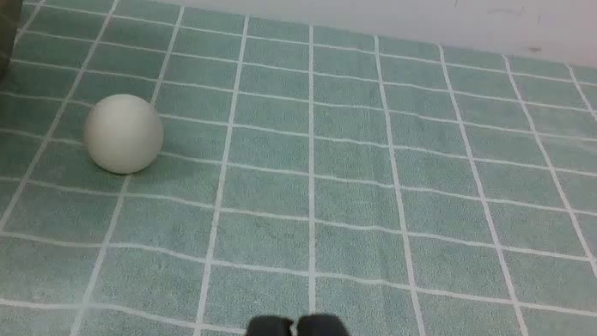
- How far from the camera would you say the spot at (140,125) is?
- Depth: 389 mm.
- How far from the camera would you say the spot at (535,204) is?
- Depth: 442 mm.
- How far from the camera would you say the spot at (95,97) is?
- Depth: 467 mm.
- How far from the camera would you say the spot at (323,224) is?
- Depth: 399 mm.
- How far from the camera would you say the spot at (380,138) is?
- Depth: 476 mm.
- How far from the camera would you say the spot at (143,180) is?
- Depth: 407 mm.
